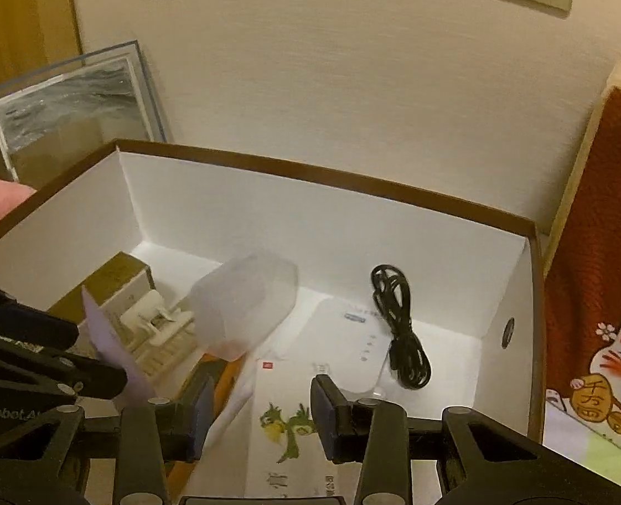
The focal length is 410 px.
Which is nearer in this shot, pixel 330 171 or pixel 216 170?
pixel 330 171

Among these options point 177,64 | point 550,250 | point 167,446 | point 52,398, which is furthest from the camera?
point 177,64

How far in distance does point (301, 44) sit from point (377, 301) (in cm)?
29.9

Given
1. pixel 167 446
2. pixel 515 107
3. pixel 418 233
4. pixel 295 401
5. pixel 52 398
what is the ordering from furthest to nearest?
pixel 515 107
pixel 418 233
pixel 295 401
pixel 52 398
pixel 167 446

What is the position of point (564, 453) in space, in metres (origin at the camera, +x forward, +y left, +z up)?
(0.230, -0.188, -0.137)

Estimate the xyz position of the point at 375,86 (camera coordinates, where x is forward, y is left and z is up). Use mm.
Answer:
(408, -71, 174)

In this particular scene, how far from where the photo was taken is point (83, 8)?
440mm

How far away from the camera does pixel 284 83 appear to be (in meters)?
0.440

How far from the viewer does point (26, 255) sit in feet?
0.860

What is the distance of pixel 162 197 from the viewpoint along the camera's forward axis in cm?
34.6

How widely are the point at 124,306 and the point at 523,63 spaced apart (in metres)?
0.411

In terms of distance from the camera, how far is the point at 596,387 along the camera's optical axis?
22.6 cm

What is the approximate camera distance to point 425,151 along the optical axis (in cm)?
43.1

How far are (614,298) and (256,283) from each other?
25.2 centimetres

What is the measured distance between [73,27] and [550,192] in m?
0.645

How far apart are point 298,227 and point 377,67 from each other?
209 mm

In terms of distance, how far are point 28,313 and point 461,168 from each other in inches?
16.43

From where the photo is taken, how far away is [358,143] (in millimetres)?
455

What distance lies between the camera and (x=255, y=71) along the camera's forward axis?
441mm

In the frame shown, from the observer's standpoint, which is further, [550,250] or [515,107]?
[515,107]

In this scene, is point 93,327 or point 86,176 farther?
point 86,176

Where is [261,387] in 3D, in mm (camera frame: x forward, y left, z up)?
(193, 23, -65)

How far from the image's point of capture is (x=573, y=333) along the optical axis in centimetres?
22.7
